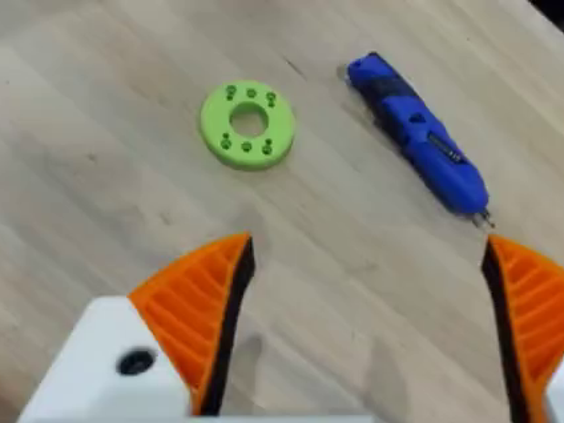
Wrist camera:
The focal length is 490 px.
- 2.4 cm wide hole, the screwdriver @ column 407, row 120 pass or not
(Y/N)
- N.
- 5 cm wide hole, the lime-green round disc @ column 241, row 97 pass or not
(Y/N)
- N.
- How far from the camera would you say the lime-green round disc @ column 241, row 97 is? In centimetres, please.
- About 47.4 cm.
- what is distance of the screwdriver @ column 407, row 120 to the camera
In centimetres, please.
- About 49.7 cm.
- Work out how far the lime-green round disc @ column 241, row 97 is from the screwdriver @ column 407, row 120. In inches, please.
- About 6.6 in.
